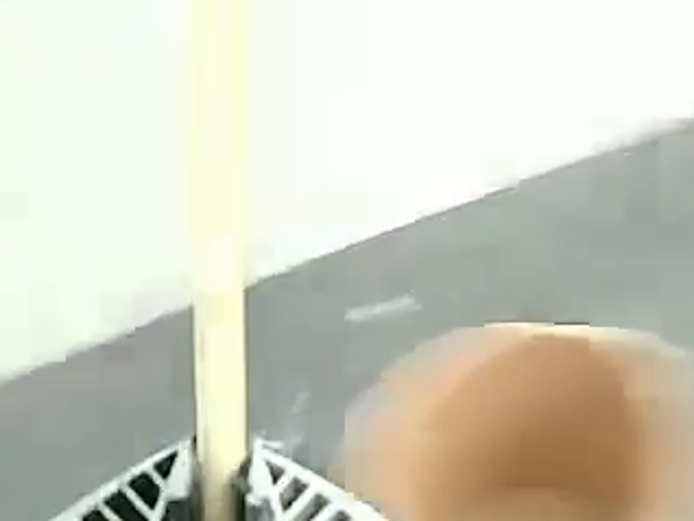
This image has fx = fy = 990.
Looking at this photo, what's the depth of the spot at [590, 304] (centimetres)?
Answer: Somewhere near 51.2 centimetres.
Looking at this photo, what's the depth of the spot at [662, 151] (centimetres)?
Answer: Somewhere near 57.6 centimetres.
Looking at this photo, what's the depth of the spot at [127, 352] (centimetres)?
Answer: Somewhere near 54.0 centimetres.
